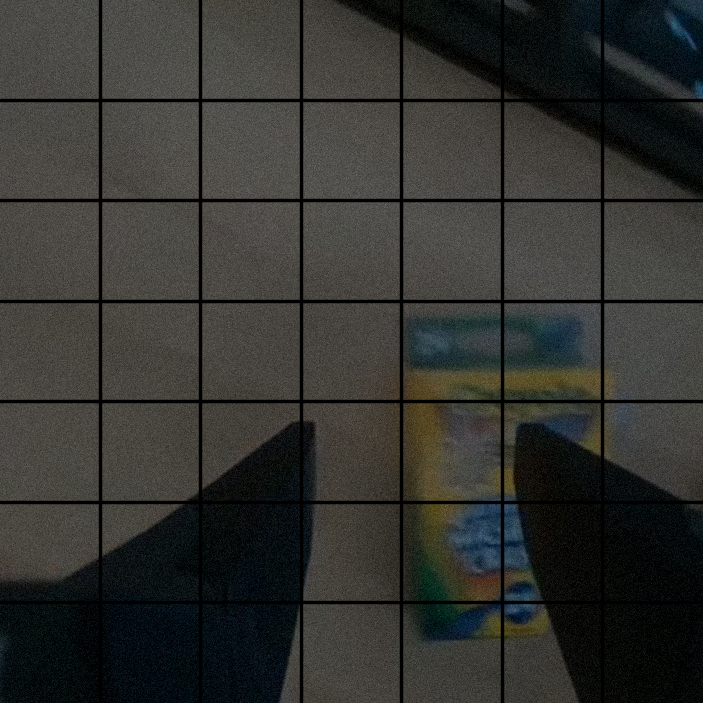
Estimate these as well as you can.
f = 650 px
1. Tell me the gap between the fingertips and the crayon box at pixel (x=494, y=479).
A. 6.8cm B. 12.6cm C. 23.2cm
B
